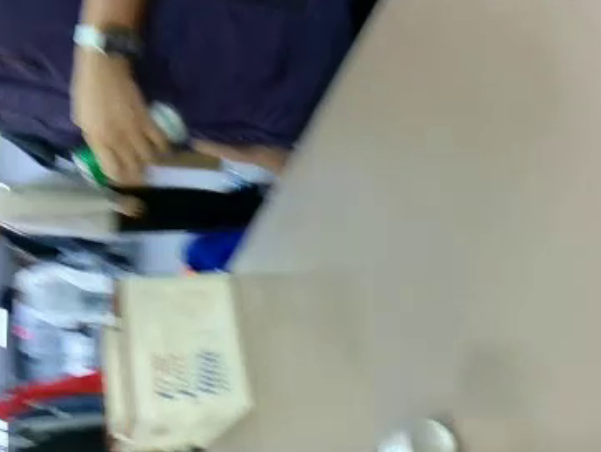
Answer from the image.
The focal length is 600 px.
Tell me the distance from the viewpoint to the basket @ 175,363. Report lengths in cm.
Depth: 93.4 cm.
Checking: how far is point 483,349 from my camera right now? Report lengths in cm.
About 44.8 cm.
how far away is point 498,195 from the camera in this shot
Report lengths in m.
Approximately 0.438 m.
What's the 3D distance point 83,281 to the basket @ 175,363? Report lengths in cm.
That's roughly 452.5 cm.
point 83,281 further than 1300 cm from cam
no
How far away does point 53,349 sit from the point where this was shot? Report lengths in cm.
677.9 cm.
